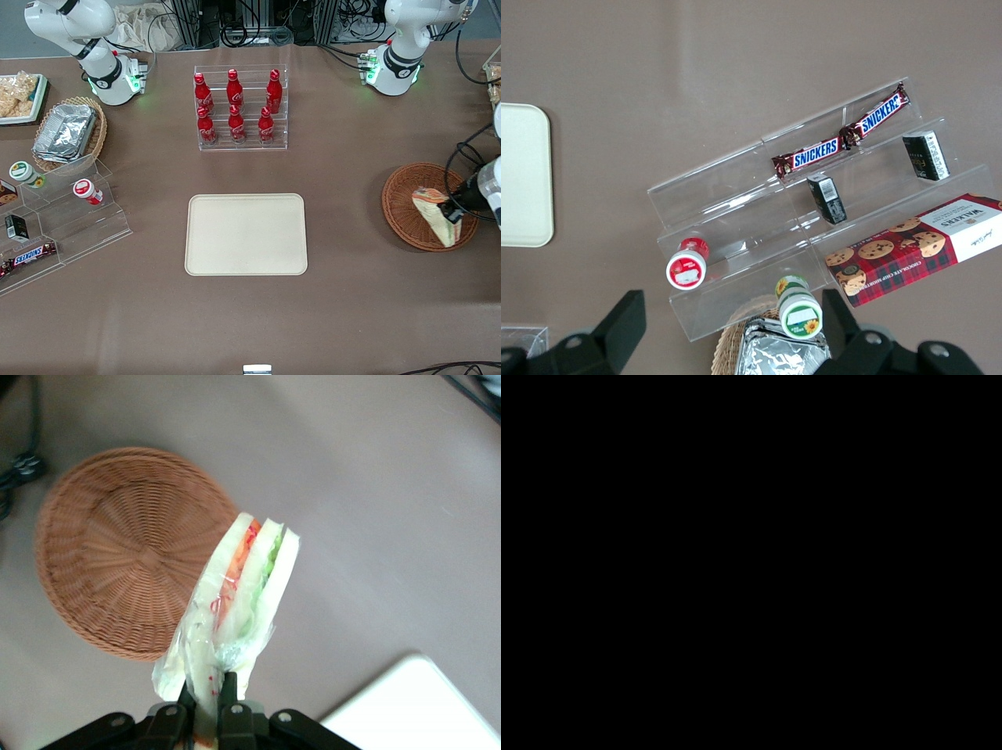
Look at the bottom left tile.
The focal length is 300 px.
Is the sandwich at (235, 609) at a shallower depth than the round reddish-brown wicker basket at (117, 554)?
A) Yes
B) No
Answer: A)
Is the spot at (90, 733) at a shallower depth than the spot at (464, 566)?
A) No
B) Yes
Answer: B)
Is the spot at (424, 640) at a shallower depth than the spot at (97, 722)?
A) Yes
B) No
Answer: B)
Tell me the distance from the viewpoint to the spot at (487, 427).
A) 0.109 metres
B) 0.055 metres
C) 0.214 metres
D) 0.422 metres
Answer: D)
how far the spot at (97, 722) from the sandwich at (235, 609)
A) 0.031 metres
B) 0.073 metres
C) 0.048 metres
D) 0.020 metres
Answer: B)
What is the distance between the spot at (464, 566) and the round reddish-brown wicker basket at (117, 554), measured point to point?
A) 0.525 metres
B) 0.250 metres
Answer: A)
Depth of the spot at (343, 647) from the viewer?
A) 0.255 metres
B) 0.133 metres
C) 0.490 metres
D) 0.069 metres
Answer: C)
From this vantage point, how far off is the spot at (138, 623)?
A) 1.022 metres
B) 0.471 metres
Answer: B)
